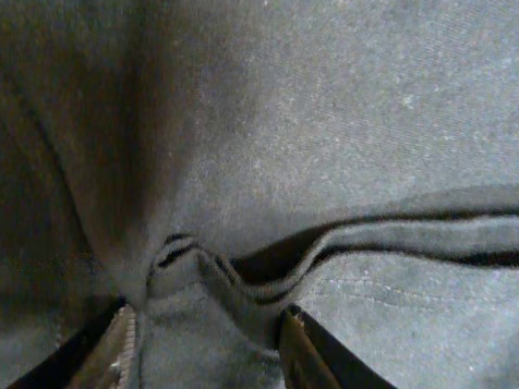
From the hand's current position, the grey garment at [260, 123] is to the right.
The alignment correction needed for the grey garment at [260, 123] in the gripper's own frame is 1.3 cm right and 4.9 cm up.
